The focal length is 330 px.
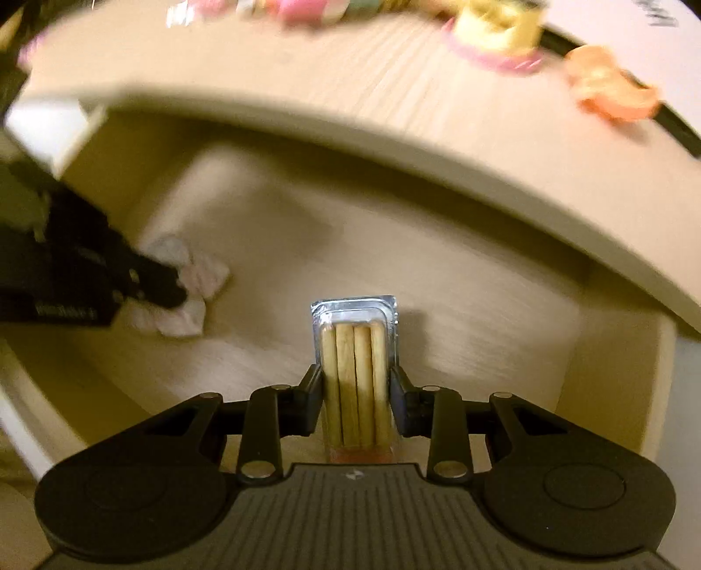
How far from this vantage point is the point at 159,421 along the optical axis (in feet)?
0.23

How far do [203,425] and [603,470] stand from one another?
0.09 metres

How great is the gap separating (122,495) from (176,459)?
0.051 ft

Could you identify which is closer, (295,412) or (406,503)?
(406,503)

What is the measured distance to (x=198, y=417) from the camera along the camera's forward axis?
0.243 ft

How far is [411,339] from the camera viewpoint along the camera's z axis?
0.22 meters

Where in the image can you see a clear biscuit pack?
(354, 350)

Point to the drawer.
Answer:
(482, 307)

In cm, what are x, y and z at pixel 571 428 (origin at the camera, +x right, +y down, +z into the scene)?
(5.5, 3.2, 6.6)

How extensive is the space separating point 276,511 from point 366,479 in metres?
0.02

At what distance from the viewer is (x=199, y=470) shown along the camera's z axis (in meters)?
0.05

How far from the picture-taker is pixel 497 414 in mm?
79

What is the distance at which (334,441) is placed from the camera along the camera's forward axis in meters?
0.13

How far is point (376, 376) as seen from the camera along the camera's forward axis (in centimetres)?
12.7

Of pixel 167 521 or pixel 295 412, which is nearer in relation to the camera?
pixel 167 521

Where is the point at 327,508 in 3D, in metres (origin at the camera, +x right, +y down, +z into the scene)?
(-0.005, 0.035, 0.047)

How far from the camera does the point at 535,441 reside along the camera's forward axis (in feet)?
0.20
